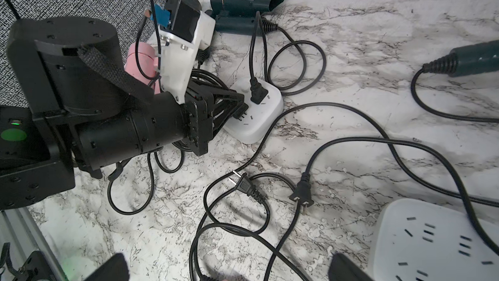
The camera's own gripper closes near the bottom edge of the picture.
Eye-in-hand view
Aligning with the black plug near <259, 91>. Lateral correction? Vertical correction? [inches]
right 1.7, then up 0.7
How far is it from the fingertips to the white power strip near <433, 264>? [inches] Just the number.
8.5
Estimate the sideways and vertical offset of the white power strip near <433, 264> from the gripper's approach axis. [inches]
right 7.4, then down 3.4
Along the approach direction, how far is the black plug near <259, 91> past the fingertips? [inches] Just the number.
10.5
